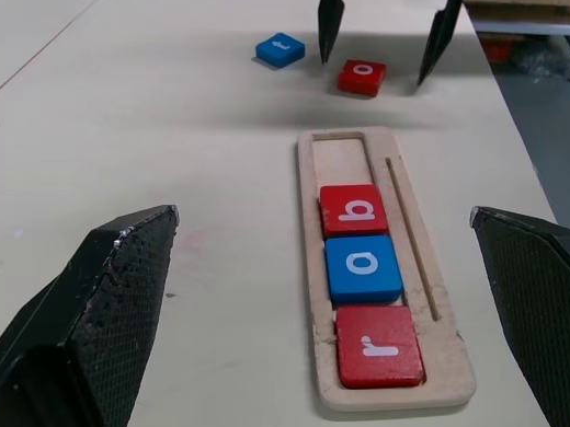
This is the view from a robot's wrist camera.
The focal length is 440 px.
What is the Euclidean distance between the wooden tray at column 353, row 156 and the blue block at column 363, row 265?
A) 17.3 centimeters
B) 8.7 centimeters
B)
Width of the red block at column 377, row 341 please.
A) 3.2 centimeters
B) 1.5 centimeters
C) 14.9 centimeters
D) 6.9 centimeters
A)
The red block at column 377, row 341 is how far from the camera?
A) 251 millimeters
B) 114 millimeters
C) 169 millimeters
C)
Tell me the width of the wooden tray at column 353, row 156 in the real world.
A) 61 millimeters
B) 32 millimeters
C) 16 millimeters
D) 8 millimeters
A)
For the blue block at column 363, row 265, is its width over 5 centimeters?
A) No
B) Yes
A)
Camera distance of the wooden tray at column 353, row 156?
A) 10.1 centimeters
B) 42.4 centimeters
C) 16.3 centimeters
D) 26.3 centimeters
D)
